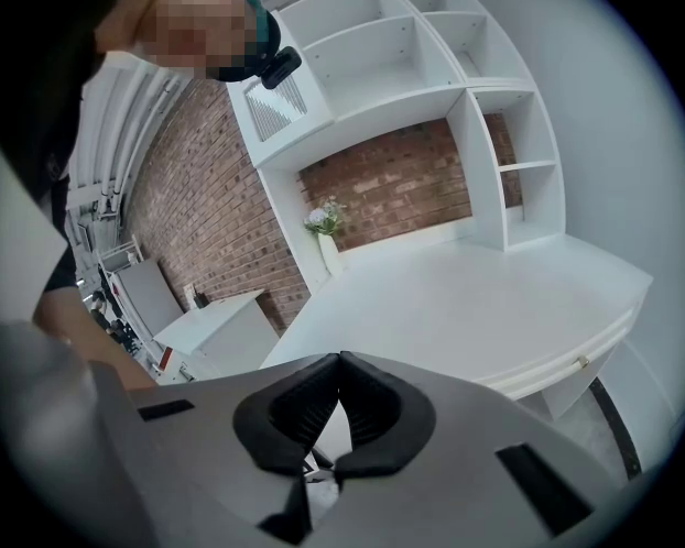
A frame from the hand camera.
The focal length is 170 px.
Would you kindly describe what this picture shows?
A fisheye view from above a gripper shows a white desk with mostly empty shelves, a white vase of flowers and a brick wall behind, with part of a person at the left.
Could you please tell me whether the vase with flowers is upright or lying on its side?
The vase is standing upright.
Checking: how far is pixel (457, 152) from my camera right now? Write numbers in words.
Fifty-three centimetres.
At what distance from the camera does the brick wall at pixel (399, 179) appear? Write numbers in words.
Sixty-four centimetres.
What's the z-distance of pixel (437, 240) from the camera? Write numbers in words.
Sixty-four centimetres.
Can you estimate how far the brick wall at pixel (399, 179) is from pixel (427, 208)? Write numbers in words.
Eighteen centimetres.
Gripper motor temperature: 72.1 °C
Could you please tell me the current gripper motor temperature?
The gripper motor temperature is 72.1 °C.
